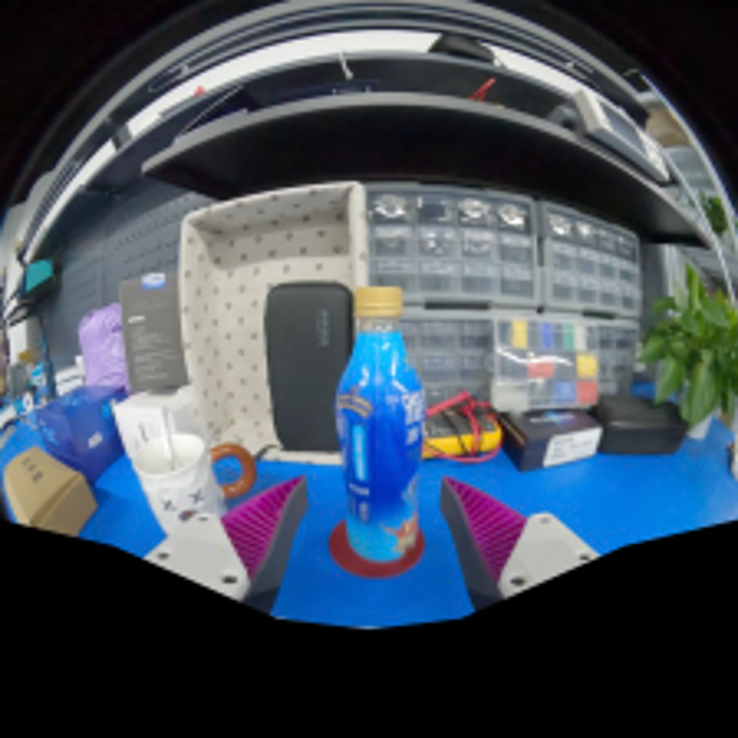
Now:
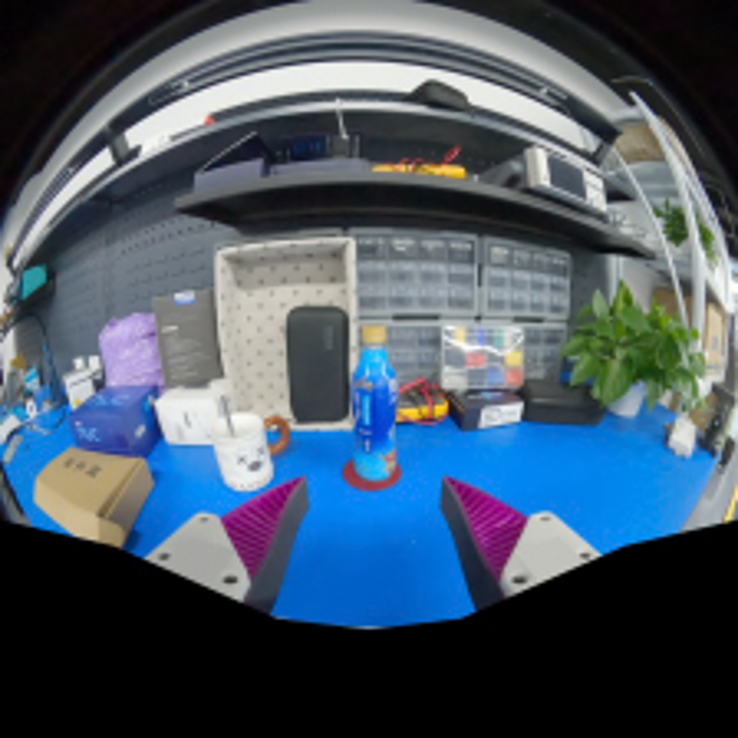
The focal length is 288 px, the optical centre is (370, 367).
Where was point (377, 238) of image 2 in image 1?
[399, 197]
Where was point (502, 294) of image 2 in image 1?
[568, 279]
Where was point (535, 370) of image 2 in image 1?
[604, 384]
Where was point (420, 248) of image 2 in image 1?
[459, 211]
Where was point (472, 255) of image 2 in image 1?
[529, 223]
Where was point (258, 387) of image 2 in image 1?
[240, 397]
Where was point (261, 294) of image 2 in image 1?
[244, 273]
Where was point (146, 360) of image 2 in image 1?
[116, 357]
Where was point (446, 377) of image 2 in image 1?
[499, 391]
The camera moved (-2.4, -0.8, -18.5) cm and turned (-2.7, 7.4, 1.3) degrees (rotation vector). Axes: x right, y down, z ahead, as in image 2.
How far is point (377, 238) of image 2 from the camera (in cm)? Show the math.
Match in image 1: (399, 197)
Lens distortion: too large to triangulate
Depth by eye ≈ 54.5 cm
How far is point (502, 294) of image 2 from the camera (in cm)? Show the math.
Match in image 1: (568, 279)
Lens distortion: too large to triangulate
Depth by eye ≈ 60.3 cm
